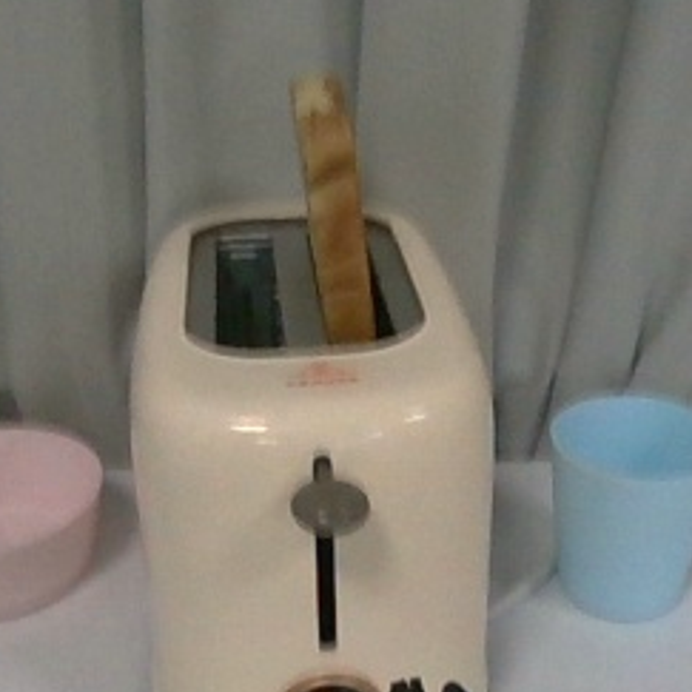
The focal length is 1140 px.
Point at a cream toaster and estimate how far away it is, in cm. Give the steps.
Position in the image: (308, 471)
Opposite edges: (138, 485), (491, 485)
Apparent span = 491 − 138 = 353 px
Real span ≈ 12.0 cm
Depth = focal length × real span / apparent span = 1140 × 12.0 / 353 = 38.8 cm
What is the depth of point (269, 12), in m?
0.50
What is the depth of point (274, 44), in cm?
50.9
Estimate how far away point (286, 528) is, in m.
0.37
